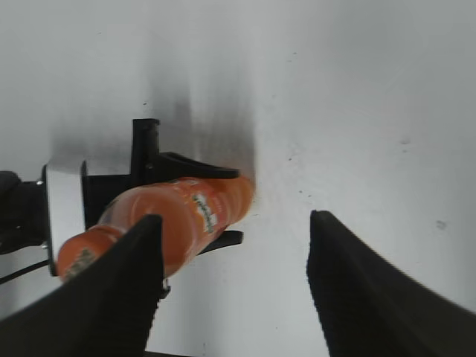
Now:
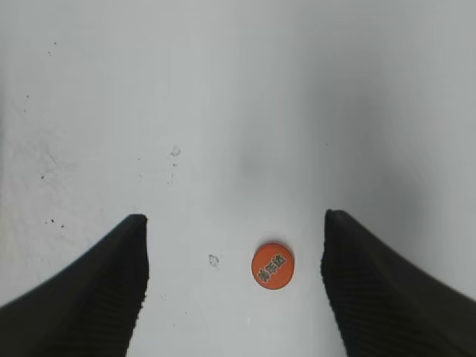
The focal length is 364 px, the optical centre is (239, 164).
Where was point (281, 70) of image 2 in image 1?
out of view
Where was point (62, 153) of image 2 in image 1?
[307, 141]
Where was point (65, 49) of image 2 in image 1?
[307, 56]
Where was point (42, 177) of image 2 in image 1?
[289, 159]
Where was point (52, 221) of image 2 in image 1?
[300, 192]
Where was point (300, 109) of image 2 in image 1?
out of view
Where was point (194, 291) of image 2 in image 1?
[423, 247]
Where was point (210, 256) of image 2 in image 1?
[437, 222]
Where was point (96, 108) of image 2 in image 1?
[336, 105]
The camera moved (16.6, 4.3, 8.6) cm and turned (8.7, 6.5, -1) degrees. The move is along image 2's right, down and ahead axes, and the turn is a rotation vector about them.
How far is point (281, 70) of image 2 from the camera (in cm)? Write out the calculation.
In image 1: out of view, so can't triangulate
Estimated depth: about 26.3 cm
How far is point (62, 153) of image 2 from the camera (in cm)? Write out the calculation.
In image 1: (307, 141)
Lens distortion: small
With the camera's turn undone = (307, 141) rotated by (-8.7, -6.5, 1) degrees = (265, 197)
Shift in x = 265 - 62 = 203 px
Pixels from centre = 265 - 239 = 26 px
Depth = (focal length * move right - pixels from centre * move ahead) / shift = (364 * 16.6 - 26 * 8.6) / 203 = (6042.4 - 223.6) / 203 = 5818.8 / 203 = 28.7 cm
